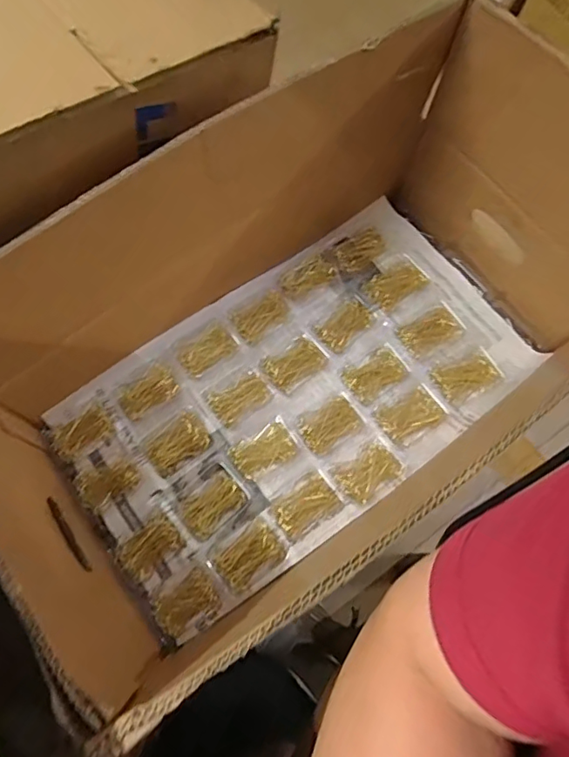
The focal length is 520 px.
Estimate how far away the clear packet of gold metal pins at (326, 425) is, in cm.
62.9
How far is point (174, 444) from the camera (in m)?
0.608
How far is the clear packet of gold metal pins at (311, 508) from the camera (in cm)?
59.0
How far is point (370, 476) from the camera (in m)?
0.590
